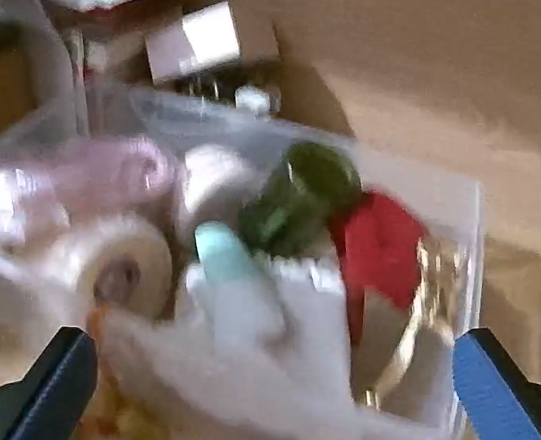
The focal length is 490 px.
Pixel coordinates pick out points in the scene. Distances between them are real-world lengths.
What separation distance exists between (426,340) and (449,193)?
10.5 cm

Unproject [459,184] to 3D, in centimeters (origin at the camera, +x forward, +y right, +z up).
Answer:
(25.1, 10.2, 1.8)

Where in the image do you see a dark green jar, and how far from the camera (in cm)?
(301,186), 20.8 cm

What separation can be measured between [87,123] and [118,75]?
1.67 inches

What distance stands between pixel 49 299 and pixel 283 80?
265 millimetres

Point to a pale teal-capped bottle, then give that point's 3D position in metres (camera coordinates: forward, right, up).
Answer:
(237, 282), at (0.207, -0.014, -0.026)

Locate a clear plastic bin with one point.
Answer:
(408, 433)

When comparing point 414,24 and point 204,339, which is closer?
point 204,339

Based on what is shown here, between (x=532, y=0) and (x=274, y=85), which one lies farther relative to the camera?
(x=274, y=85)

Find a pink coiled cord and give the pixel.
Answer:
(74, 178)

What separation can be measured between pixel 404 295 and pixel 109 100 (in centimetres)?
23.1

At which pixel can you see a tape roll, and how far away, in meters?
(122, 262), 0.214 meters

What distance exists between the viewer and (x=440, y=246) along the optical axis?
0.691ft

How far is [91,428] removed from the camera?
20.0 centimetres

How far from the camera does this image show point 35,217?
189 millimetres

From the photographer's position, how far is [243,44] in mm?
308

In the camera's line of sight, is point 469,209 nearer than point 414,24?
Yes

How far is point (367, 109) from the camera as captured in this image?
36.7 cm

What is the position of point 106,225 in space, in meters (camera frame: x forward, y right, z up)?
(0.207, -0.072, -0.003)

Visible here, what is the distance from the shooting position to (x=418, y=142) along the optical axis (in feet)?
1.198

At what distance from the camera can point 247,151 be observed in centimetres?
29.4

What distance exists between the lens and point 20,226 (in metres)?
0.188
